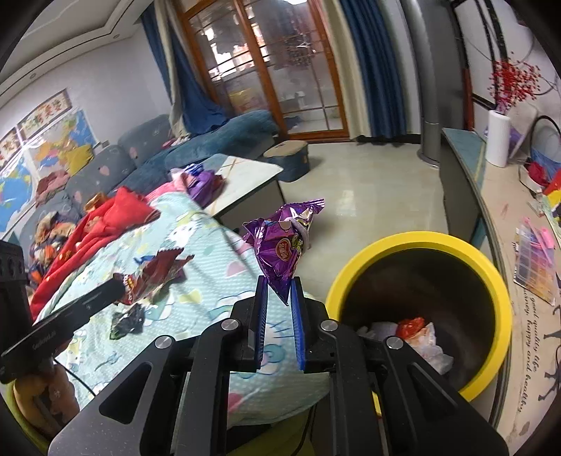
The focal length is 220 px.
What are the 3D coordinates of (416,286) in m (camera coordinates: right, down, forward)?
(0.249, 0.100, 0.322)

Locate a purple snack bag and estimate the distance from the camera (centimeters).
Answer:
[281,245], 11.3 centimeters

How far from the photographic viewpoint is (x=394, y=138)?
1625 mm

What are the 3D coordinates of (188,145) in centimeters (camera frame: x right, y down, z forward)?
(-84.2, -79.0, 177.4)

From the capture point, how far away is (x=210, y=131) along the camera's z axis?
6.523 feet

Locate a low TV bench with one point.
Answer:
[470, 175]

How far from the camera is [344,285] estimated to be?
27.4cm

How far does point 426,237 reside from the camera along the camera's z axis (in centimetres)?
27.7

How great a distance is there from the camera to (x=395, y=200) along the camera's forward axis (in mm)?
1118

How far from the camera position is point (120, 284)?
0.14 meters

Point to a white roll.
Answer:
[498, 138]

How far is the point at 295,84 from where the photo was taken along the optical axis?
190.5cm

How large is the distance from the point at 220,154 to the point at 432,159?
1508mm

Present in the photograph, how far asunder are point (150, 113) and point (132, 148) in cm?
81.5

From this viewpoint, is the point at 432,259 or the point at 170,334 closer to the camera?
the point at 170,334

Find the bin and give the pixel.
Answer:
[456,245]

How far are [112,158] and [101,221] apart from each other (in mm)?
2280

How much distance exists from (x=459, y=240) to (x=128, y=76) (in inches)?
152.74

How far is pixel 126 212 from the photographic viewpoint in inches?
19.06

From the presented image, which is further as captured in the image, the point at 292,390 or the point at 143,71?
the point at 143,71
